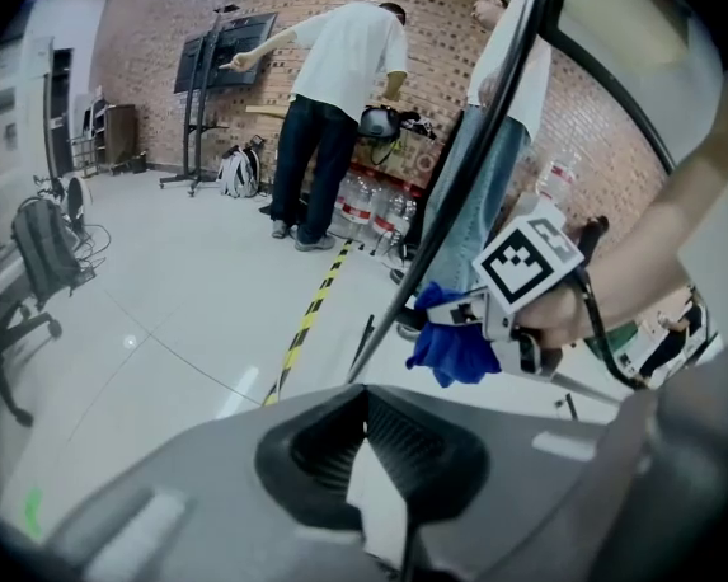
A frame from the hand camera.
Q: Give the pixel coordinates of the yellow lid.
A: I can't find the yellow lid in this picture.
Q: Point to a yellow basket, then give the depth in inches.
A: No yellow basket in view, so I can't say.
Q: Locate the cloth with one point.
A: [452, 348]
